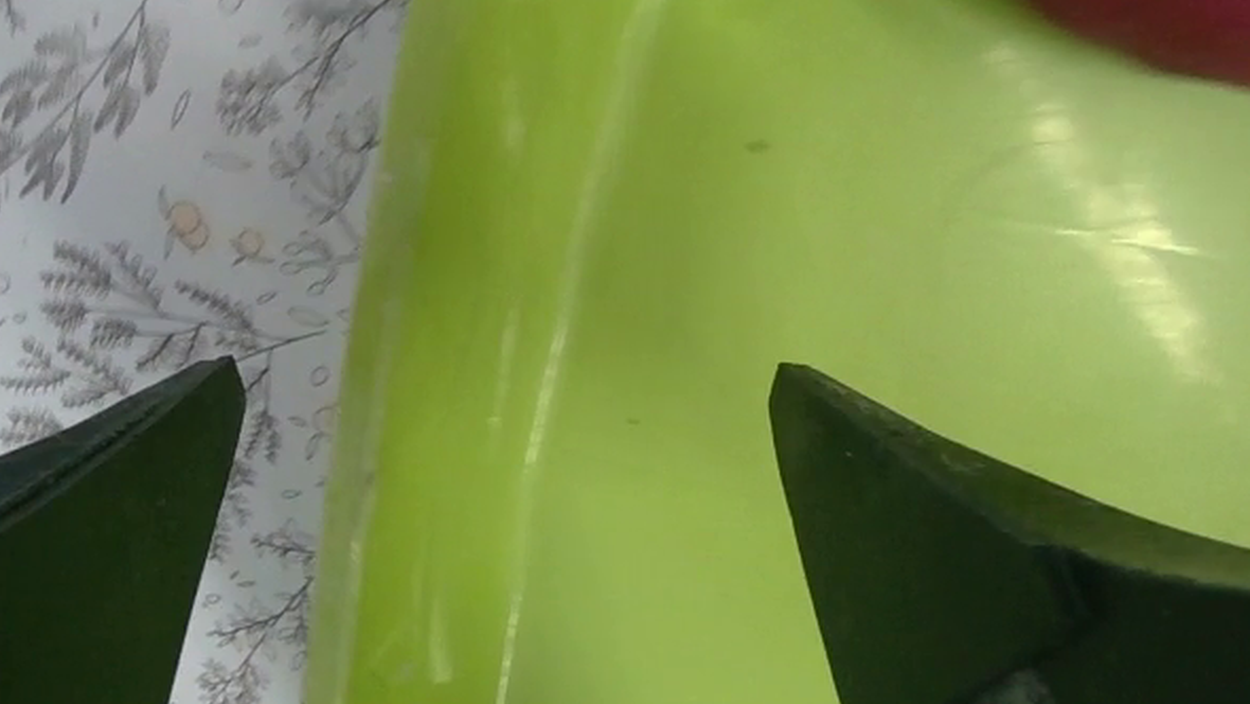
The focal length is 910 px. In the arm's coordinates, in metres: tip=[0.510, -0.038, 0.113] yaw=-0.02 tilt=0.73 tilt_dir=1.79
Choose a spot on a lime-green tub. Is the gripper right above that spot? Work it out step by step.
Lime-green tub: pixel (757, 153)
Spot straight below the gripper: (575, 294)
Error right in the picture: about 0.041 m
Error up in the picture: about 0.035 m
Picture right, in the arm's axes = (cos(yaw), sin(yaw)) = (cos(-0.02), sin(-0.02)) = (1.000, -0.020)
Picture up, in the arm's axes = (-sin(yaw), cos(yaw)) = (0.020, 1.000)
Move = error right * picture right + error up * picture up = 0.041 * (1.000, -0.020) + 0.035 * (0.020, 1.000) = (0.042, 0.034) m
New position = tip + move = (0.510, -0.038) + (0.042, 0.034) = (0.552, -0.004) m
Length of the move = sqrt(0.042^2 + 0.034^2) = 0.054 m
Lined up (within 0.02 m)? 0.054 >= 0.02, so no
